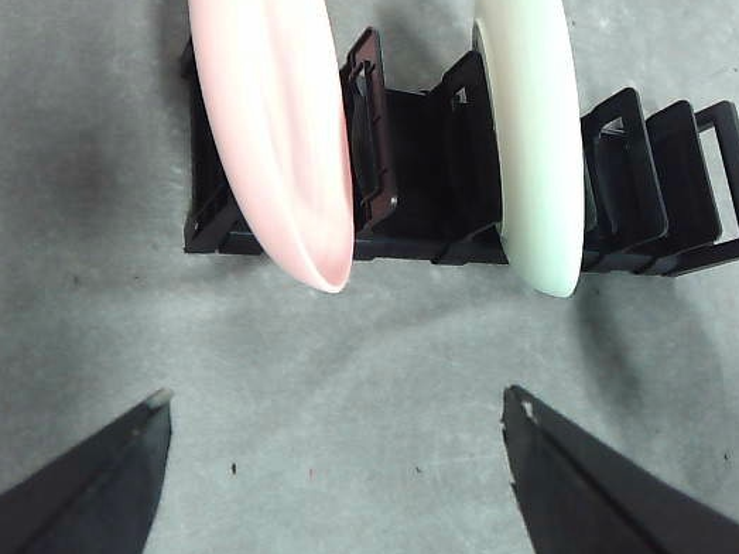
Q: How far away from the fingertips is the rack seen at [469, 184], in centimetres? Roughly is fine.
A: 30
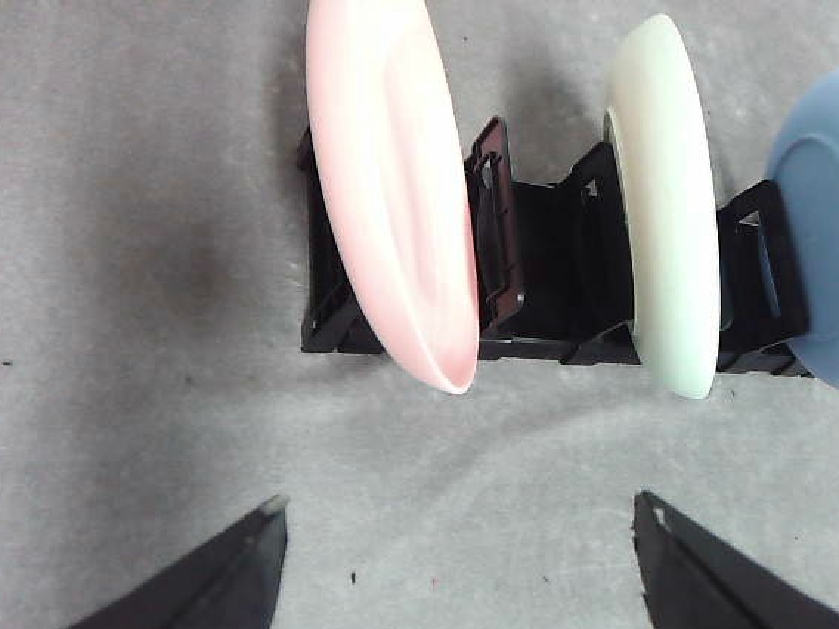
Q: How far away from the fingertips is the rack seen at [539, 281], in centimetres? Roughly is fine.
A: 30
